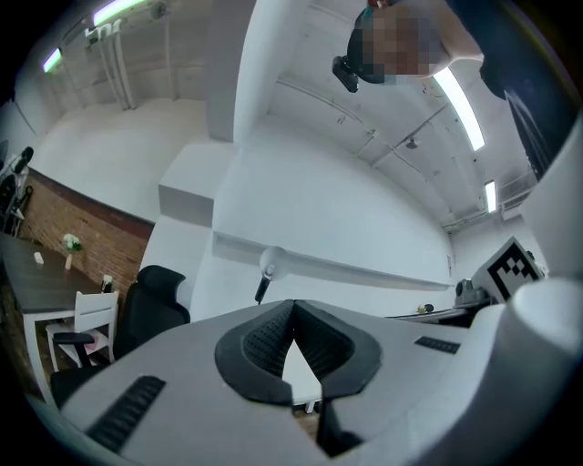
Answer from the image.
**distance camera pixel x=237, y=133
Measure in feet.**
Roughly 2.9 ft from the viewpoint.

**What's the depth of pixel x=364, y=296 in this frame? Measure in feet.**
Maybe 4.2 ft.

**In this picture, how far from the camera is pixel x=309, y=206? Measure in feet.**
It's 3.9 ft away.

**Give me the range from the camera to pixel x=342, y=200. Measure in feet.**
I'd say 4.4 ft.

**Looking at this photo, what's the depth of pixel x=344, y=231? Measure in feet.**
4.0 ft or so.

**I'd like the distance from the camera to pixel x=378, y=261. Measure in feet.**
The camera is 4.2 ft from pixel x=378, y=261.

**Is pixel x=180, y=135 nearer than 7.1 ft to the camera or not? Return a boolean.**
True

